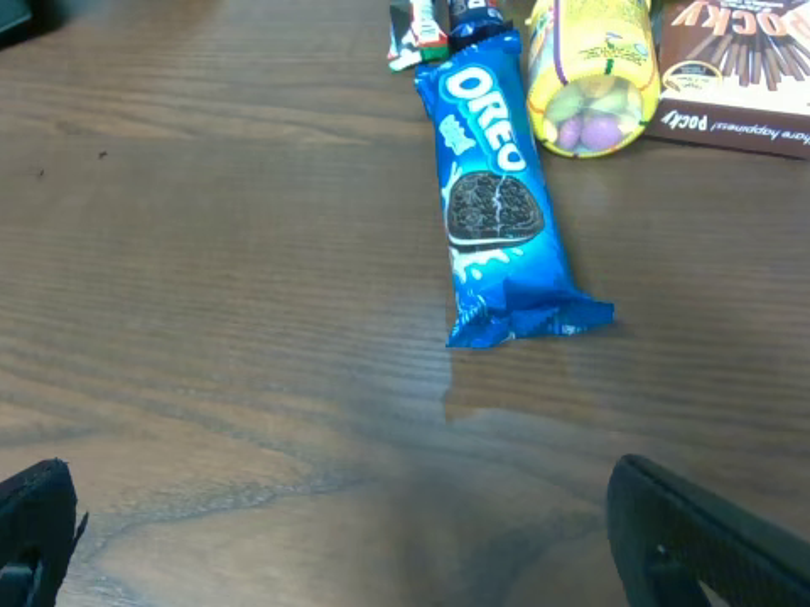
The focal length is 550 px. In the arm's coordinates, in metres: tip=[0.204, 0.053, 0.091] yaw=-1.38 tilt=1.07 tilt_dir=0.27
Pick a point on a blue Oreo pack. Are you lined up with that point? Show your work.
Blue Oreo pack: pixel (523, 300)
Where the gripper would land if lowered vertically: (377, 594)
Gap right in the picture ≈ 0.059 m
Gap up in the picture ≈ 0.089 m
Picture right, in the arm's axes = (cos(yaw), sin(yaw)) = (cos(-1.38), sin(-1.38)) = (0.190, -0.982)
Picture up, in the arm's axes = (-sin(yaw), cos(yaw)) = (0.982, 0.190)
Move = gap right · picture right + gap up · picture up = 0.059 · (0.190, -0.982) + 0.089 · (0.982, 0.190) = (0.099, -0.041) m
Target = tip + move = (0.204, 0.053) + (0.099, -0.041) = (0.303, 0.012) m
Distance to move = √(0.099² + (-0.041)²) = 0.107 m
Lined up (within 0.02 m)? 0.107 ≥ 0.02, so no
